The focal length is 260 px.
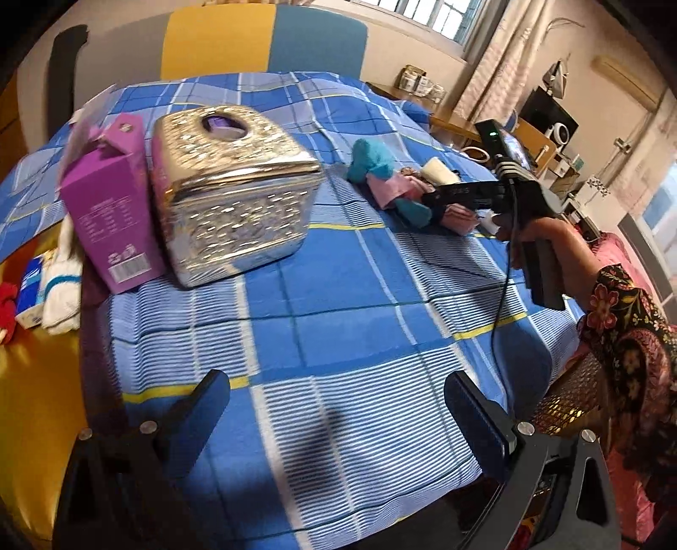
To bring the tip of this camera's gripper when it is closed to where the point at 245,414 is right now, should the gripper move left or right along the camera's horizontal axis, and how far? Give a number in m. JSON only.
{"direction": "left", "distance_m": 0.059}

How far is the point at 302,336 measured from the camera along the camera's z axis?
0.196 meters

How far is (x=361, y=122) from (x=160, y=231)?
1.706 feet

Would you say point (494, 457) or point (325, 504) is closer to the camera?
point (494, 457)

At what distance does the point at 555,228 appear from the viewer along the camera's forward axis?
17.3 centimetres

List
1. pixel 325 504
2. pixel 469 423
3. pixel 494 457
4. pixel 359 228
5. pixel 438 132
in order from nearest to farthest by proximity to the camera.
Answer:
pixel 494 457 → pixel 469 423 → pixel 325 504 → pixel 359 228 → pixel 438 132

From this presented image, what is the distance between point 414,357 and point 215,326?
162mm

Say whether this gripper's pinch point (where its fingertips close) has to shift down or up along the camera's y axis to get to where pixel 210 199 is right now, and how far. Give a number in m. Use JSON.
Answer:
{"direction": "up", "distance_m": 0.094}

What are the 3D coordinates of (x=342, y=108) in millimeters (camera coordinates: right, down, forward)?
(16, -446, 502)

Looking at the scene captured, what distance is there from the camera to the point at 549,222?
17.8 cm

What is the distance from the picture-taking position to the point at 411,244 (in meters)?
0.304

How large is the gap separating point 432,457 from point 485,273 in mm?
252

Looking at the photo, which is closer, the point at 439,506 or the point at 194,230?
the point at 194,230

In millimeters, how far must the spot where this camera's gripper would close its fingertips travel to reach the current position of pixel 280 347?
67

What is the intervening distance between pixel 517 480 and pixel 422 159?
0.571 m

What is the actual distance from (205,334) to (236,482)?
0.107 m

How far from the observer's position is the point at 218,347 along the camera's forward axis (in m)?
0.170

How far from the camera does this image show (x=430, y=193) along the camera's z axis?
310mm

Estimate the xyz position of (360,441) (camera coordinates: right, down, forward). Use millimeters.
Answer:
(17, 100, 158)

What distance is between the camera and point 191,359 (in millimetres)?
161

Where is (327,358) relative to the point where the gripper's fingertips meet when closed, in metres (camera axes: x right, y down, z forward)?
(-0.006, 0.012, 0.059)

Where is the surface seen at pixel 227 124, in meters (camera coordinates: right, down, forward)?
(-0.095, -0.150, 0.177)

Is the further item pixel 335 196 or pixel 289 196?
pixel 335 196

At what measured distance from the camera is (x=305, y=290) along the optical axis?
0.738 feet

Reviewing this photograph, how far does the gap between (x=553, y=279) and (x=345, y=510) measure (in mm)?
277

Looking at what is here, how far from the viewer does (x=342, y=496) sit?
0.443 ft

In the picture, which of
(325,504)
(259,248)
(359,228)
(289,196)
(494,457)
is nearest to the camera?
(494,457)
